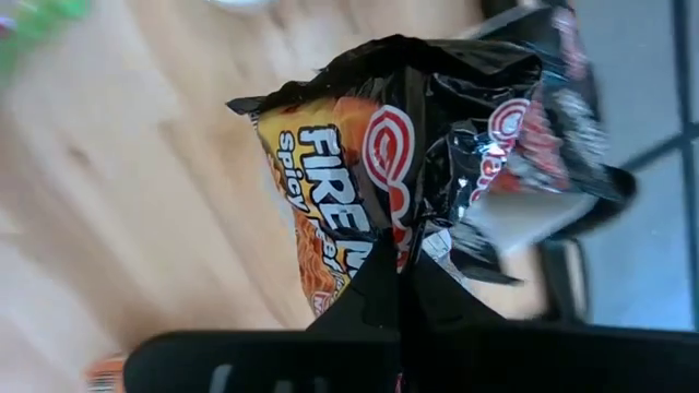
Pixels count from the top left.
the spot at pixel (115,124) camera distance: 22.6 centimeters
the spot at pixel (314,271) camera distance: 13.2 centimeters
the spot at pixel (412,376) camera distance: 7.6 centimeters
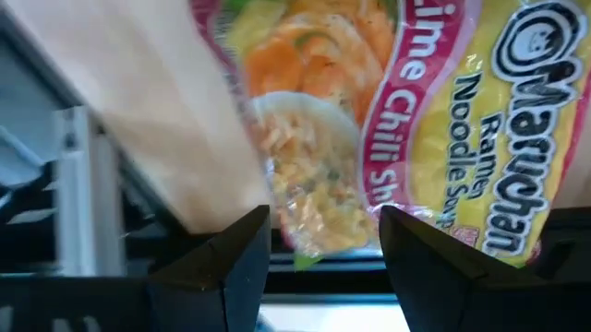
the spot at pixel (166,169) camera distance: 17.4 centimeters
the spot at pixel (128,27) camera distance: 12.0 centimeters
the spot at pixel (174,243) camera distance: 21.7 centimeters
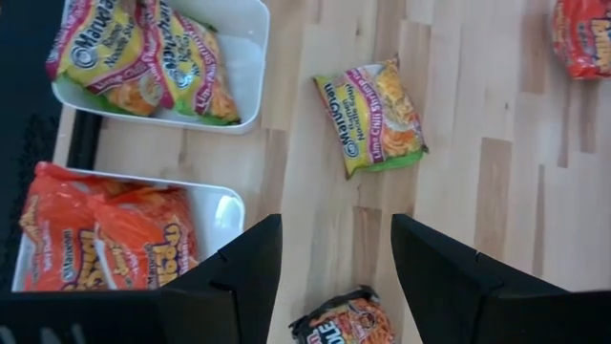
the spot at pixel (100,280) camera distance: 29.4 centimeters
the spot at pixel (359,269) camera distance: 38.9 centimeters
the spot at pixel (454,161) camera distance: 41.6 centimeters
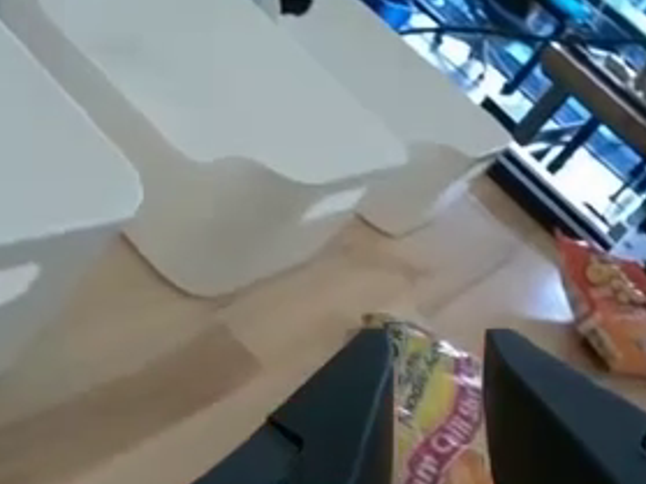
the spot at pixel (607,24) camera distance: 279.6 centimeters
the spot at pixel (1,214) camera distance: 28.0 centimeters
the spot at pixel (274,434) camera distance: 7.3 centimeters
